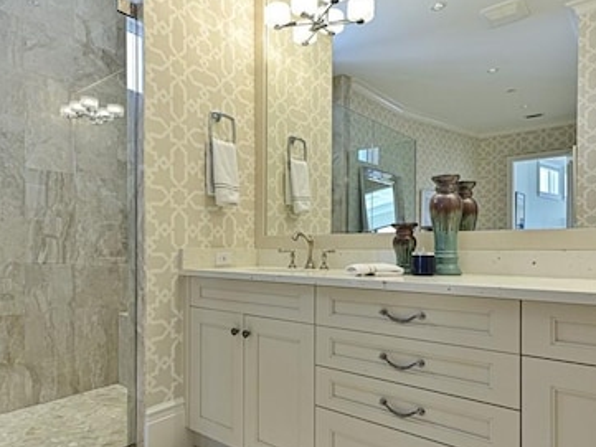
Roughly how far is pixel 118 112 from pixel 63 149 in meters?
0.61

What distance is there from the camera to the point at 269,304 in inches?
67.3

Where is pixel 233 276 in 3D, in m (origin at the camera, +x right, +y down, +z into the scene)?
(-0.28, 0.23, 1.81)

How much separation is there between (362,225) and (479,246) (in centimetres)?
55

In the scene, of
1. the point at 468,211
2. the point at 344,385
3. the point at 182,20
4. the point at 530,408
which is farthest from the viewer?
the point at 182,20

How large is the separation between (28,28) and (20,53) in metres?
0.17

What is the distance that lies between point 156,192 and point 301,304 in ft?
2.91

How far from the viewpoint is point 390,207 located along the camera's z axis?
2042mm

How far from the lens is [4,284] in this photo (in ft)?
7.78

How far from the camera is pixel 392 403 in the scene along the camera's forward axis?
1350mm

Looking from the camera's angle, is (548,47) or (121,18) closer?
(548,47)

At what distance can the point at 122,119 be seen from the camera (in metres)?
2.17

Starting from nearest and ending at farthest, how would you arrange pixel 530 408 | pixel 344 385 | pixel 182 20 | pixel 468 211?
1. pixel 530 408
2. pixel 344 385
3. pixel 468 211
4. pixel 182 20

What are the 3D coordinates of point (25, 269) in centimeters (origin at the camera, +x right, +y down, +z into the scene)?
(-162, 28, 247)

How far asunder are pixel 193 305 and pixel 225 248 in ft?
1.29

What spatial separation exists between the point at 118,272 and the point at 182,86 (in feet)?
3.25

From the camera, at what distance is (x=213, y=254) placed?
87.6 inches

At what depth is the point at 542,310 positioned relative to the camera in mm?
1118

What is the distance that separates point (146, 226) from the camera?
195 centimetres

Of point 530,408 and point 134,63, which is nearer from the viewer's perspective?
point 530,408

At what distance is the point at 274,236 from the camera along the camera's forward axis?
239cm

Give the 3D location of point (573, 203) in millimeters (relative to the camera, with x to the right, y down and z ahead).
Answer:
(968, -63, 1600)

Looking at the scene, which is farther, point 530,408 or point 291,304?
point 291,304
